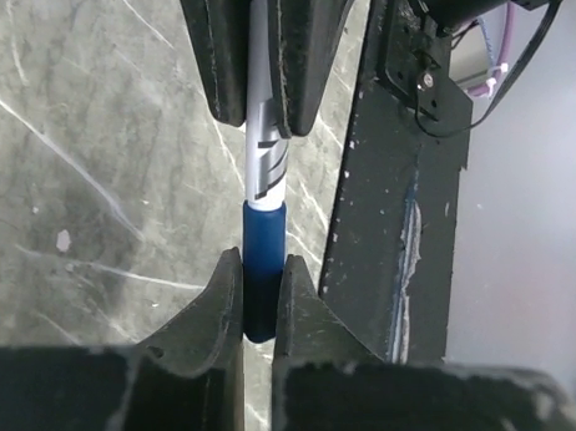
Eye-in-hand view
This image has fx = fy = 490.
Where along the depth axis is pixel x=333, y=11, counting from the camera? 9.9 centimeters.
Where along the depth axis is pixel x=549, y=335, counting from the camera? 43.3 centimeters.
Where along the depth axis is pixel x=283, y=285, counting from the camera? 11.4 centimeters.
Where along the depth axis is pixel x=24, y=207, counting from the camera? 18.4 centimeters.
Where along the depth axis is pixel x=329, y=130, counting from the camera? 29.5 centimeters.
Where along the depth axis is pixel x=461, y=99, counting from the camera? 39.1 centimeters.
